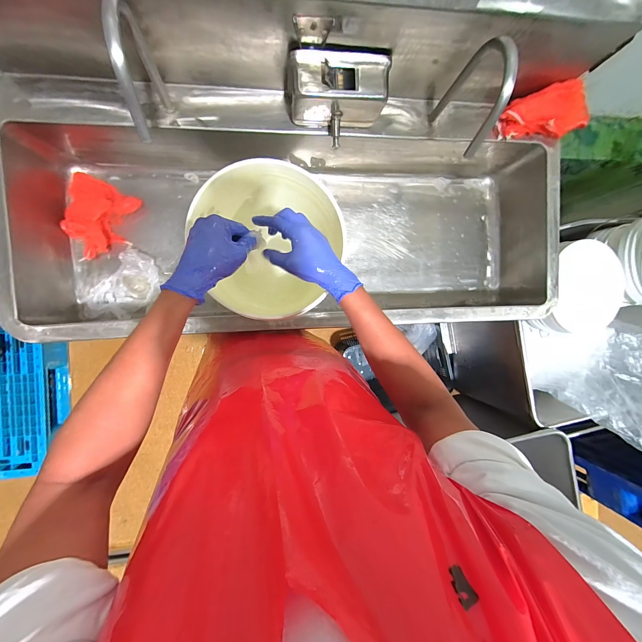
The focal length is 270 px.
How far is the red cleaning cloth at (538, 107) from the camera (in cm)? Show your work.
Edge pixels: (496, 125), (586, 104)
Real size ≈ 22.6 cm
Apparent size = √((586 - 496)² + (125 - 104)²) = 92 px
Depth = focal length × real size / apparent size = 270 × 22.6 / 92 = 66.3 cm
